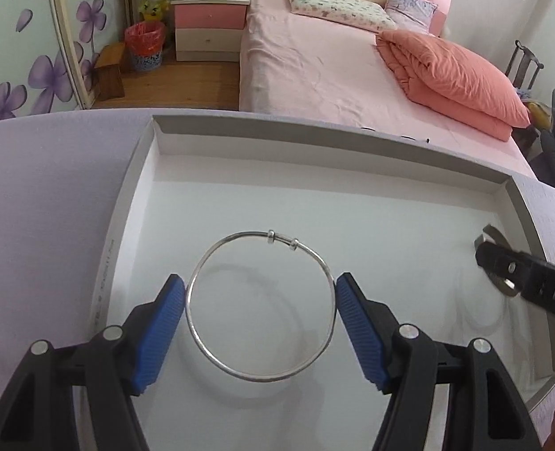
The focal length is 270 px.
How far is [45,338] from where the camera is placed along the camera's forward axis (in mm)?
100

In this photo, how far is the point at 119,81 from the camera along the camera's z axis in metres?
1.148

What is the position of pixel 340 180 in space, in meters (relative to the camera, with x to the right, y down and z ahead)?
(0.043, -0.030, 0.182)

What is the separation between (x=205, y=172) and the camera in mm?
166

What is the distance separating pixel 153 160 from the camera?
0.155 meters

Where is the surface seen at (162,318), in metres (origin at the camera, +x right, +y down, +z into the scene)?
(-0.039, 0.032, 0.084)

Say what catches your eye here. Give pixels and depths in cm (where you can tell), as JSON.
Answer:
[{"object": "pink bed", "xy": [329, 73], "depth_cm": 84.7}, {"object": "thin silver bangle", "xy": [260, 306]}, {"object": "shallow grey-walled tray", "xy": [351, 146], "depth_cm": 17.7}]

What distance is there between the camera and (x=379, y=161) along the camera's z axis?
0.608ft

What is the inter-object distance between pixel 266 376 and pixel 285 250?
0.068m

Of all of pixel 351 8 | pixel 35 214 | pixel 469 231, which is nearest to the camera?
pixel 35 214

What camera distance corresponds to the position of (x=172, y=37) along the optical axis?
1.406 m

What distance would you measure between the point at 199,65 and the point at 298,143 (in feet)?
5.491

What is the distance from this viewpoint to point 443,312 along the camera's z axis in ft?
0.491

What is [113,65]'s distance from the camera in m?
1.059

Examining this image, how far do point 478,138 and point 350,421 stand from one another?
1.214 m

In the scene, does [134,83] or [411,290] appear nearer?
[411,290]

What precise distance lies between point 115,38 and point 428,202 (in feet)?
6.435

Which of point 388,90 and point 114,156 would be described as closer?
point 114,156
